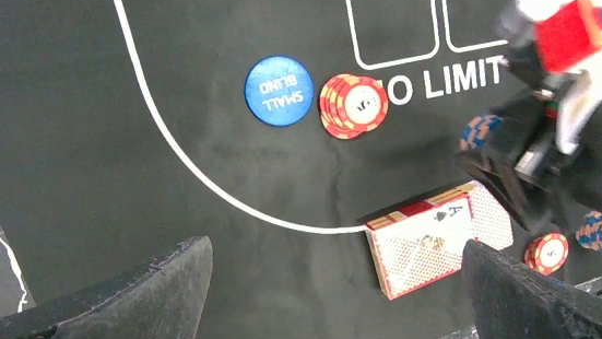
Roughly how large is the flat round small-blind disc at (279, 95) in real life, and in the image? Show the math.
Actual size ≈ 4.9 cm
Edge pixels: (279, 56), (279, 126)
Size in pixels = 126 − 56 = 70 px
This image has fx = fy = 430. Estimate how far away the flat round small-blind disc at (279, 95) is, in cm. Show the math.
Depth = focal length × actual size / size in pixels = 430 × 4.9 / 70 = 30.1 cm
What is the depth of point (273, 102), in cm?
30.7
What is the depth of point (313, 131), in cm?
32.6
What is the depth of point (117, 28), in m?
0.27
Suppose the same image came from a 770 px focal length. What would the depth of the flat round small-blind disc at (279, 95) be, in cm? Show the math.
Depth = focal length × actual size / size in pixels = 770 × 4.9 / 70 = 53.9 cm
